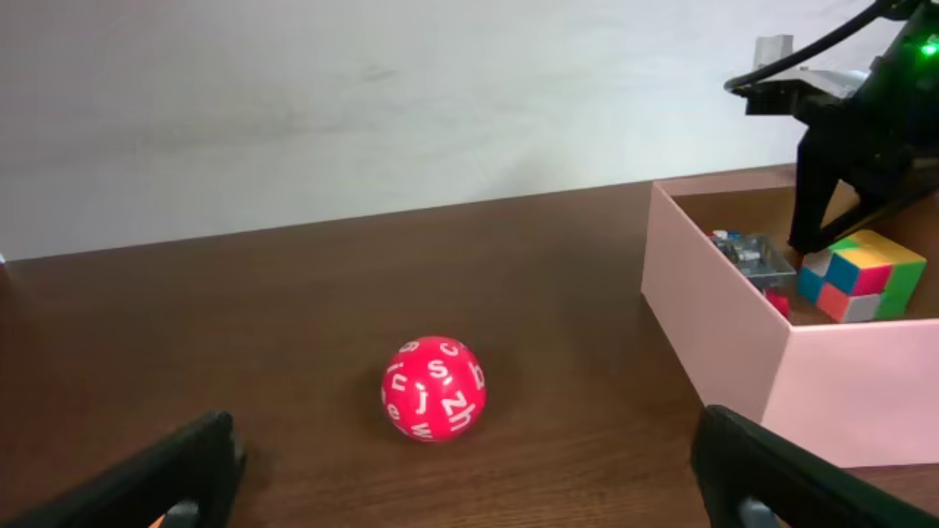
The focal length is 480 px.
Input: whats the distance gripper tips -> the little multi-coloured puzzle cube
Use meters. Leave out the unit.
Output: 0.377
